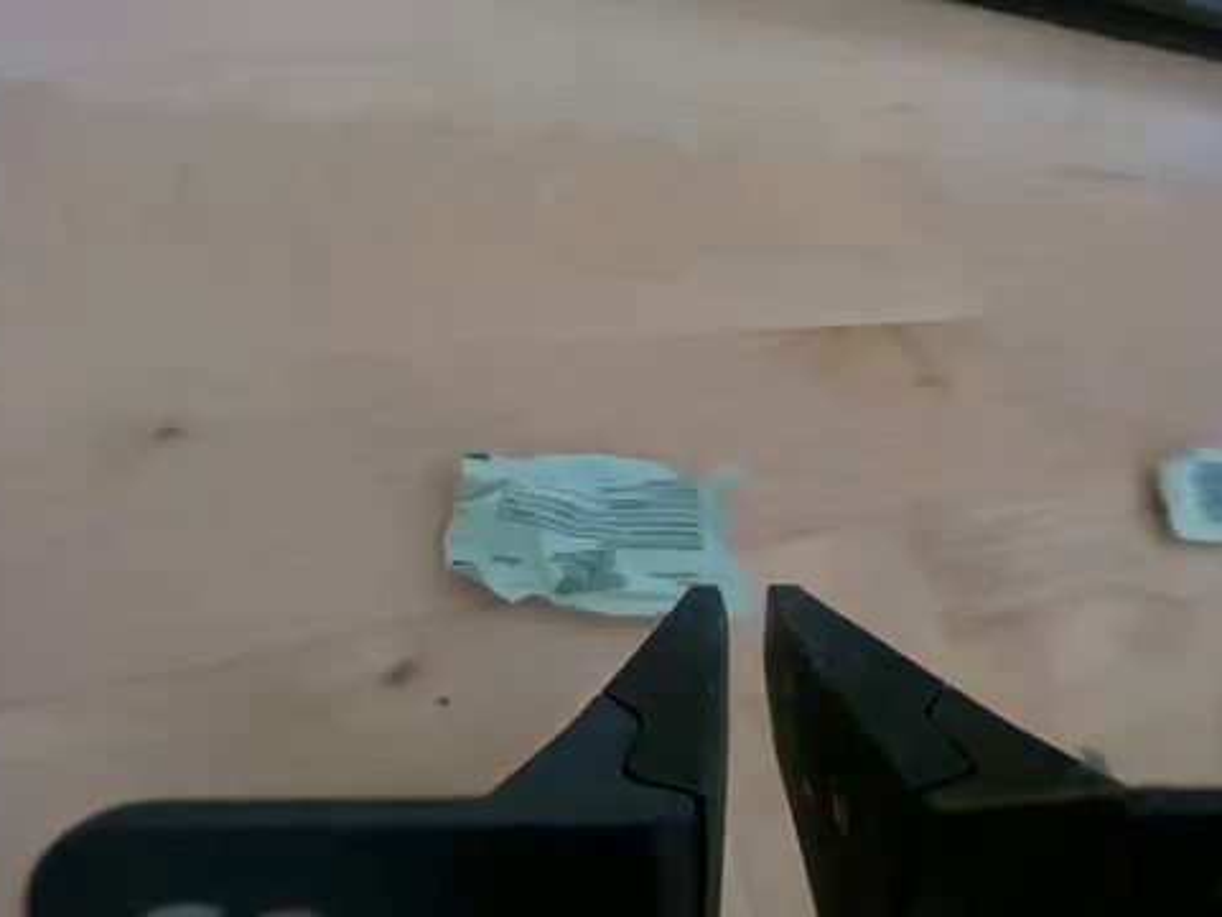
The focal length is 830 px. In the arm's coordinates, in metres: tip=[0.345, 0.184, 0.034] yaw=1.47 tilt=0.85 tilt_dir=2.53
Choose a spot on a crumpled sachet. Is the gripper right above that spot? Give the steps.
Crumpled sachet: at (586, 533)
Where the gripper would land: (609, 652)
Gap right in the picture ~ -0.005 m
Gap up in the picture ~ 0.021 m
Picture right, in the arm's axes = (cos(yaw), sin(yaw)) = (cos(1.47), sin(1.47)) = (0.101, 0.995)
Picture up, in the arm's axes = (-sin(yaw), cos(yaw)) = (-0.995, 0.101)
Move = gap right * picture right + gap up * picture up = -0.005 * (0.101, 0.995) + 0.021 * (-0.995, 0.101) = (-0.021, -0.003) m
New position = tip + move = (0.345, 0.184) + (-0.021, -0.003) = (0.324, 0.181) m
Distance to move = sqrt((-0.021)**2 + (-0.003)**2) = 0.021 m
Lined up (within 0.02 m)? 0.021 >= 0.02, so no
